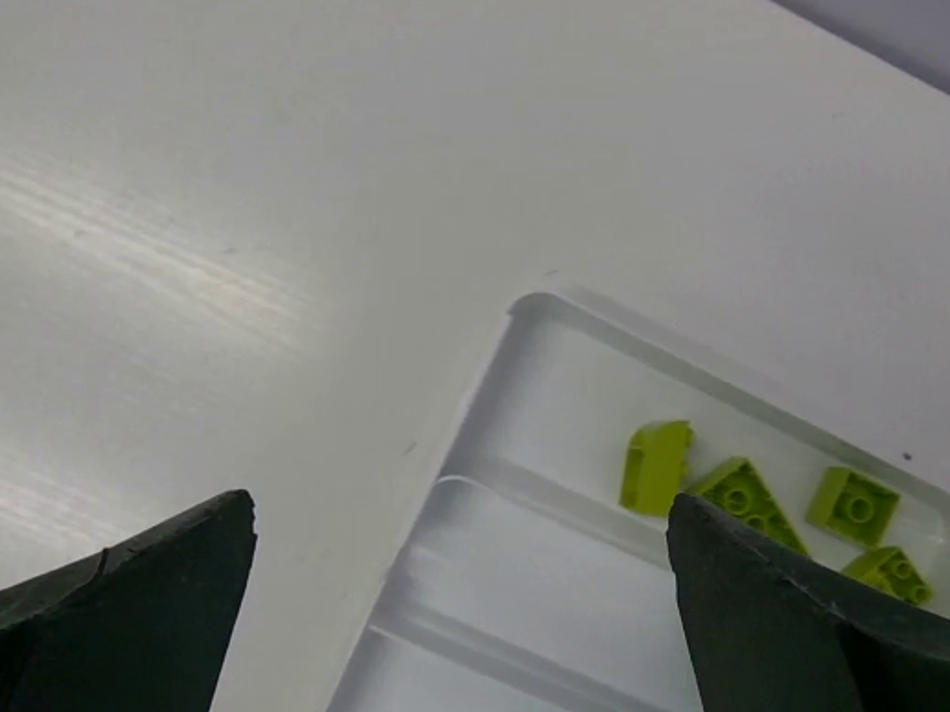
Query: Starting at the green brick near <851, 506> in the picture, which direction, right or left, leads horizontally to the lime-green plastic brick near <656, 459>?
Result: left
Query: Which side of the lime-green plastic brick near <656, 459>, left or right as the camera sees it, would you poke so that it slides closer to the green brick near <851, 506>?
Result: left
